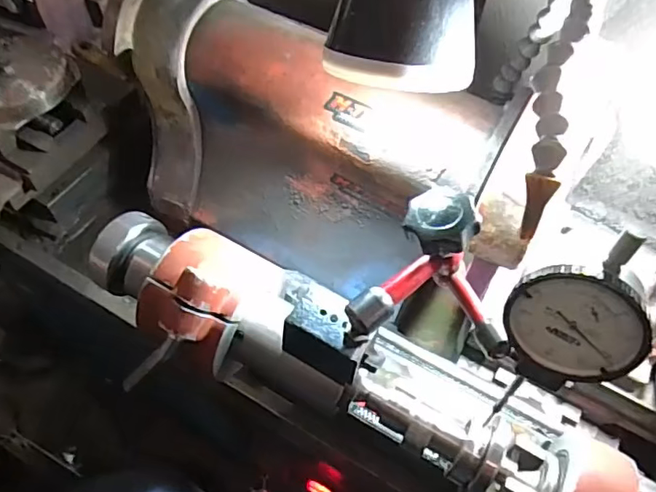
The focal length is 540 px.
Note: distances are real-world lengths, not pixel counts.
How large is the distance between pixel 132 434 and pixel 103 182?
0.499m

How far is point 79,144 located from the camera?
0.570m

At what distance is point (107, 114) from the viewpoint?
23.46 inches

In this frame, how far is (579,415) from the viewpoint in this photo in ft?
1.525

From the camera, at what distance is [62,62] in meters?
0.532

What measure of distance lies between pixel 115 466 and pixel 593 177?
871 mm

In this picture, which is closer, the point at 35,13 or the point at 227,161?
the point at 227,161

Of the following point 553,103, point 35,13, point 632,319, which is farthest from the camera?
point 35,13

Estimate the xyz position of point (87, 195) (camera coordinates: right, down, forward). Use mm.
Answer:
(-275, -58, 616)

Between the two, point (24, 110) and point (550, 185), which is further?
point (24, 110)

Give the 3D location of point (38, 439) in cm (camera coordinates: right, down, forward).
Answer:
(-46.3, 31.1, 86.3)

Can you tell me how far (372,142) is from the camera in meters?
0.401

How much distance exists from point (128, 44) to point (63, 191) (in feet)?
0.728

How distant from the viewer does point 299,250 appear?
540 millimetres

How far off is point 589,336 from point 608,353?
0.010m

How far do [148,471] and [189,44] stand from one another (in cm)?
77.5

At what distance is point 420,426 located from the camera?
310 mm

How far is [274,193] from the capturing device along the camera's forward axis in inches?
20.26

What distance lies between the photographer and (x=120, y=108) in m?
0.602

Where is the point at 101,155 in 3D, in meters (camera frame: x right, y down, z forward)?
(-0.259, -0.104, 0.616)

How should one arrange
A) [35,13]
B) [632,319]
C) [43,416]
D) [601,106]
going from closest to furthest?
[632,319] → [601,106] → [43,416] → [35,13]

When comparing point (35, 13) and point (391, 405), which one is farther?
point (35, 13)

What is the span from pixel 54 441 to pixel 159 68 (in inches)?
27.54
